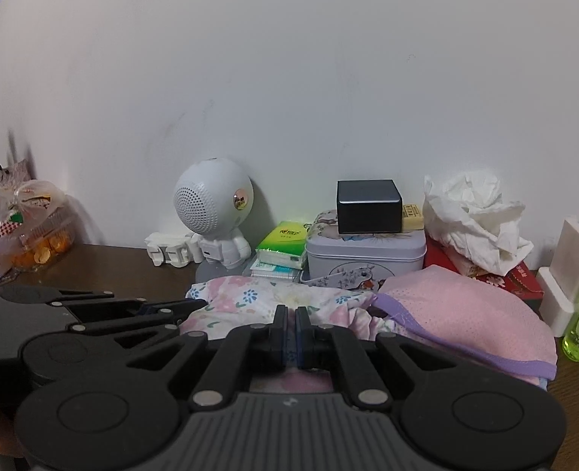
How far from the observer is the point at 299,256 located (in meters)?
0.251

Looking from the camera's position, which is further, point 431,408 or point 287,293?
point 287,293

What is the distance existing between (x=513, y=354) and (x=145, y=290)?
1.201 ft

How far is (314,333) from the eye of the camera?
0.100 metres

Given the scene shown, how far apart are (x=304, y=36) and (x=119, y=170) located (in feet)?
1.086

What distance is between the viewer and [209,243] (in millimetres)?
294

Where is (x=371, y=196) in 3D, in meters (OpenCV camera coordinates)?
(0.067, -0.033, 0.225)

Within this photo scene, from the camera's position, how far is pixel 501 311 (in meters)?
0.142

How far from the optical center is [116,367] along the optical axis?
6.0 centimetres

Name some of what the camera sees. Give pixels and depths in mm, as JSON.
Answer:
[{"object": "floral garment", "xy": [262, 301], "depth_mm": 153}, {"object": "tin box", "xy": [364, 251], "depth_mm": 214}]

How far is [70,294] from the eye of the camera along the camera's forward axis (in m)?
0.136

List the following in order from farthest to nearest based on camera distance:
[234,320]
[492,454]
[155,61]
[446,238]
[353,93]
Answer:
[155,61] → [353,93] → [446,238] → [234,320] → [492,454]

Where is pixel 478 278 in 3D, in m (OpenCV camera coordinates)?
(0.160, 0.035, 0.198)

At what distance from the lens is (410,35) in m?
0.190

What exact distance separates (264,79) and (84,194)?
418mm

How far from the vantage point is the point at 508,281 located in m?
0.175

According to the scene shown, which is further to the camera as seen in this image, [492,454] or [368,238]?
[368,238]

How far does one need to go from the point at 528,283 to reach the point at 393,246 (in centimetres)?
12.7
